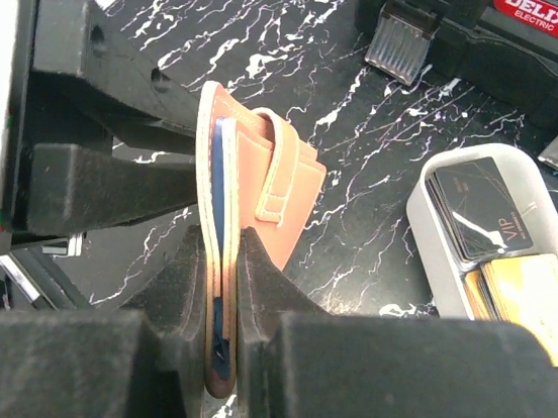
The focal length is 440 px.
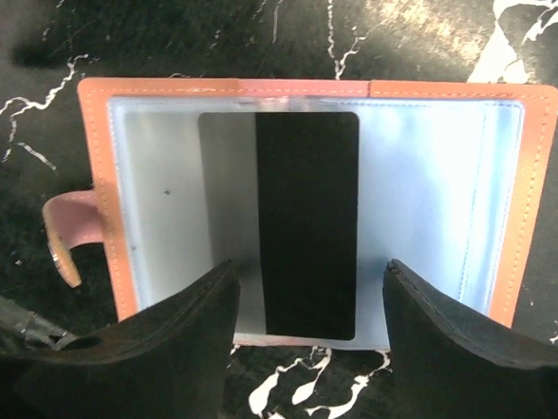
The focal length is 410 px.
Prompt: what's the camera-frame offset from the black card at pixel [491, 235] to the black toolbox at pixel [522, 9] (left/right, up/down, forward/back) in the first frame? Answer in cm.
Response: Right by 4 centimetres, up by 20 centimetres and forward by 1 centimetre.

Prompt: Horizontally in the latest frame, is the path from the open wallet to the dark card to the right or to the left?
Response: Left.

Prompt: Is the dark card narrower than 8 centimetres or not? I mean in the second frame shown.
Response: Yes.

